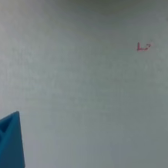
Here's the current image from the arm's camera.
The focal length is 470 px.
Tell me how far into the scene the point at column 110, row 11 sits, measured from the camera. (Unit: centimetres) Answer in a sentence.
=> The distance from the camera to the point at column 110, row 11 is 41.9 cm.
Tell me the distance from the camera to the point at column 40, row 35. (Unit: centimetres) Answer in a sentence.
=> The estimated depth of the point at column 40, row 35 from the camera is 42.9 cm.
Is it more than 62 cm from the camera to the point at column 77, row 105?
=> nope
Checking: how far is the point at column 119, row 35 from my camera right now in centimetres? Answer in a sentence.
=> The range from the camera to the point at column 119, row 35 is 42.8 cm.
how far away is the point at column 6, row 92 from the camera in this shot
(Unit: centimetres) Answer in a sentence.
=> The distance from the camera to the point at column 6, row 92 is 45.4 cm.
Distance of the point at column 110, row 11 relative to the point at column 6, row 92 in centimetres? Answer in a sentence.
=> The point at column 110, row 11 lies at a distance from the point at column 6, row 92 of about 12.8 cm.
How far does the camera sit from the point at column 113, row 45 in centimetres? Answer in a sentence.
=> Relative to the camera, the point at column 113, row 45 sits at a depth of 43.3 cm.
How far do you reckon the point at column 22, row 15 is from the point at column 40, row 35 in centimetres? Answer in a sentence.
=> The estimated distance from the point at column 40, row 35 to the point at column 22, row 15 is 2.3 cm.
